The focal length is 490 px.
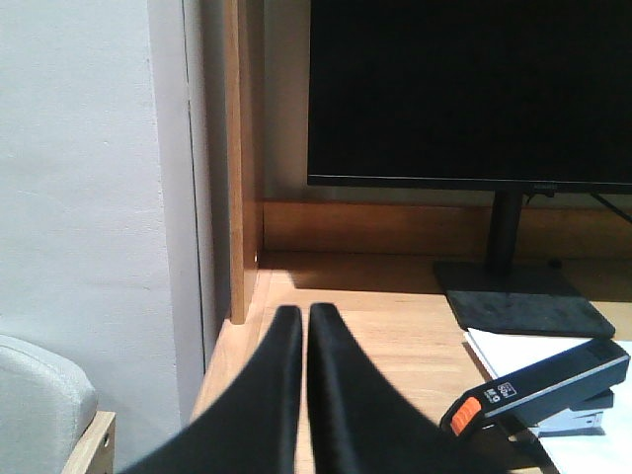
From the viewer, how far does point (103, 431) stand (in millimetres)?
501

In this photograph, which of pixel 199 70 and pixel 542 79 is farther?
pixel 199 70

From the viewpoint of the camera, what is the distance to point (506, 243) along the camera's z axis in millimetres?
661

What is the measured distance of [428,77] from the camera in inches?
20.59

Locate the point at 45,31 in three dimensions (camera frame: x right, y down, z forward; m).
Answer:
(-0.238, -0.169, 0.452)

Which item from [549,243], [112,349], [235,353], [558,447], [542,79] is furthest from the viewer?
[549,243]

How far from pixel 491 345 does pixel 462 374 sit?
0.050m

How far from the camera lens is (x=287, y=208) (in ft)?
2.403

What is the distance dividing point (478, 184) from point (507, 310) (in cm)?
15.3

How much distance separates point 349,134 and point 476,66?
0.150m

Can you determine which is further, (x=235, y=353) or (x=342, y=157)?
(x=342, y=157)

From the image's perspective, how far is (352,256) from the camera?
0.727 m

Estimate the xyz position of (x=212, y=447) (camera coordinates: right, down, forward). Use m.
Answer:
(-0.012, 0.030, 0.062)

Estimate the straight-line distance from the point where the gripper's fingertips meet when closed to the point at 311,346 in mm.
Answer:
21

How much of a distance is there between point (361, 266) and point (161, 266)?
29.0cm

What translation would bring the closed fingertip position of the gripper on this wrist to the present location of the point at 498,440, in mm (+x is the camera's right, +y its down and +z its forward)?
(145, 140, 250)

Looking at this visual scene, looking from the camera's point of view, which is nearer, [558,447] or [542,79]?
[558,447]

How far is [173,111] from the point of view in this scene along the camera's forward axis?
52.1 cm

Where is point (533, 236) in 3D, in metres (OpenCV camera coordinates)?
(0.341, 0.032, 0.735)

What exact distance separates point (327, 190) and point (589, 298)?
1.214 feet

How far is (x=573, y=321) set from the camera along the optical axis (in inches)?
21.69

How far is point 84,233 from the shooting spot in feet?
1.697

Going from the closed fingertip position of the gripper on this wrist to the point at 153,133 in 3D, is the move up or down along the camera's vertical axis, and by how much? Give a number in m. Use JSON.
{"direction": "up", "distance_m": 0.110}

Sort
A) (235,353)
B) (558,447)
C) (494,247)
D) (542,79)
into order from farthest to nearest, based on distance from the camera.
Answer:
(494,247) → (542,79) → (235,353) → (558,447)

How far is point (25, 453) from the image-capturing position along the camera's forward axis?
1.583 feet

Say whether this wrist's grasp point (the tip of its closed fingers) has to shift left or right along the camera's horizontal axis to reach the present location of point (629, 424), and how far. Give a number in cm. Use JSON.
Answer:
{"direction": "right", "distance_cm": 25.5}

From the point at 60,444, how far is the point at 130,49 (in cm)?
38.5
